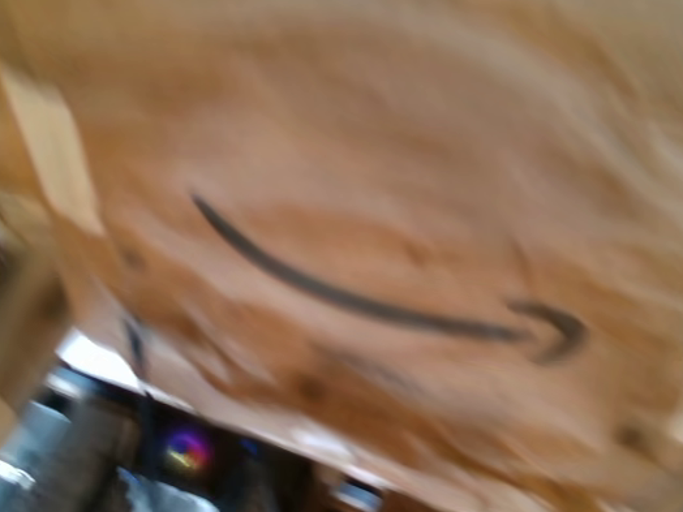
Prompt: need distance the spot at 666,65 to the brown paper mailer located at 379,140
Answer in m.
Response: Best guess: 0.149m.

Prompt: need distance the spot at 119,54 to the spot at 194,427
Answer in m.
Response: Best guess: 1.644m.

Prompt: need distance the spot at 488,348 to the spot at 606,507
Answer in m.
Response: Best guess: 0.189m.

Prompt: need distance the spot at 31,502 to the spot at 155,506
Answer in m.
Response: Best guess: 0.787m.

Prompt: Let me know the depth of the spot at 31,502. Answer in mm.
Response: Close to 2567mm.

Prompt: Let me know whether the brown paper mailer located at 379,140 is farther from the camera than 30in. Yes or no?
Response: no

